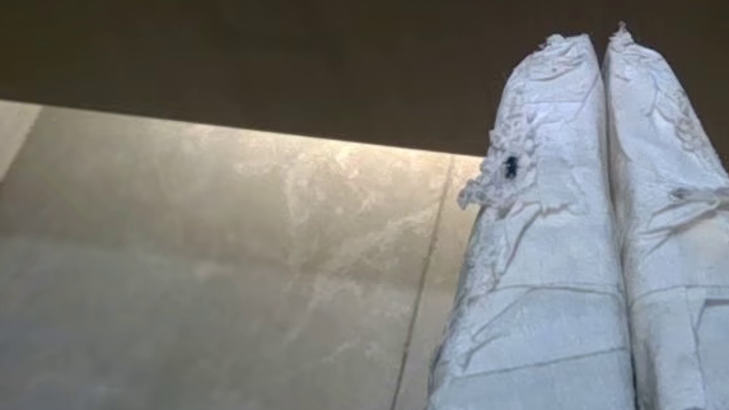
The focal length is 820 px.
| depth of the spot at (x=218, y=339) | 96 centimeters |
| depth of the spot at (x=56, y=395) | 98 centimeters |
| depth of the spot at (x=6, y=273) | 106 centimeters |
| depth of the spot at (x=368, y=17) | 63 centimeters |
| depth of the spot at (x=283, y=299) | 96 centimeters |
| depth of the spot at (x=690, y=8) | 52 centimeters |
